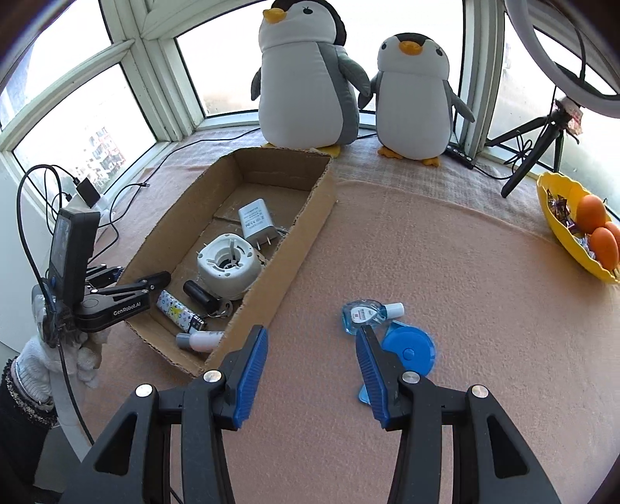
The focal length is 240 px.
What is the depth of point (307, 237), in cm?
23.9
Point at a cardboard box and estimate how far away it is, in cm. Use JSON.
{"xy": [295, 182], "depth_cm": 30.9}
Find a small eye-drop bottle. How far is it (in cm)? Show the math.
Position in the image: (362, 312)
Edges: (367, 299), (377, 325)
Size in pixels = √((377 - 367)² + (325 - 299)²) = 28 px
Actual size ≈ 2.5 cm
Distance = focal length · actual size / size in pixels = 240 · 2.5 / 28 = 21.4 cm
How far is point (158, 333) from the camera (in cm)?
21.0
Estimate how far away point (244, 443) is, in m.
0.17
